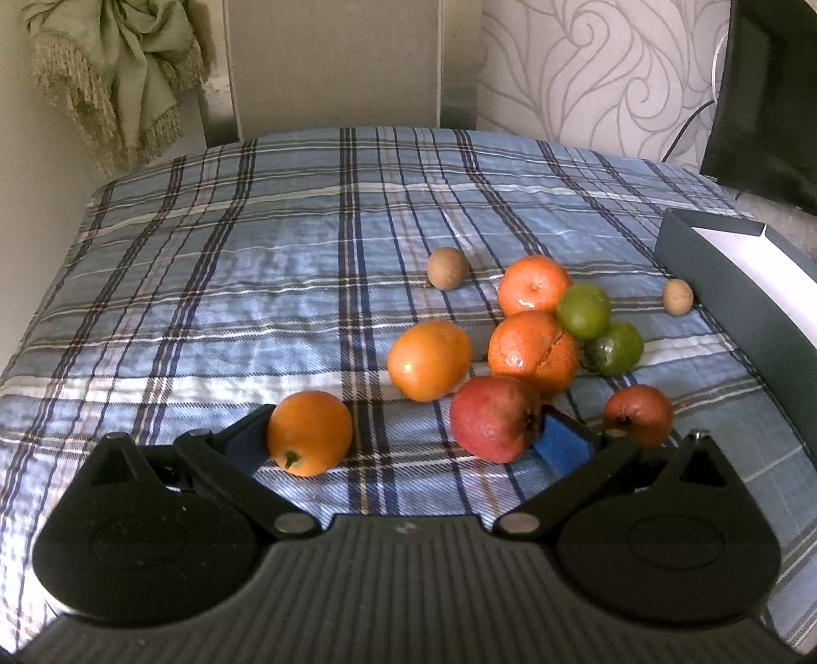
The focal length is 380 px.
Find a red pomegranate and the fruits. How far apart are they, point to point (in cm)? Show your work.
Red pomegranate: at (495, 418), depth ~ 12.5 cm
Fruits: at (677, 297), depth ~ 19.8 cm
Gap in the image plane ~ 15.0 cm
Depth gap = 19.8 - 12.5 = 7.3 cm
Distance = sqrt(gap in the image plane**2 + depth gap**2) = sqrt(15.0**2 + 7.3**2) = 16.7 cm
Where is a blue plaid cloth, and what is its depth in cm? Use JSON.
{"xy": [255, 286], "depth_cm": 22.3}
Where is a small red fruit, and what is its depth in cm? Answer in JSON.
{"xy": [638, 415], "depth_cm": 12.3}
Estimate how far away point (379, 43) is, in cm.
40.6
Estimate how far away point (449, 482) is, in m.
0.130
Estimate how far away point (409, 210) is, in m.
0.298
